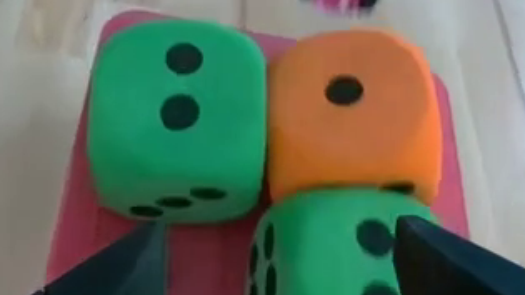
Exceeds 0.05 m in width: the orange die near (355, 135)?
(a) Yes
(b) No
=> a
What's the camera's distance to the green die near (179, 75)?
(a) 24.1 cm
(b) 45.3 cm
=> a
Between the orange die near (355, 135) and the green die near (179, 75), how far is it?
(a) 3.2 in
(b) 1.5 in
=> a
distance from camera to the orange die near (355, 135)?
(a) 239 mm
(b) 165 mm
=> a
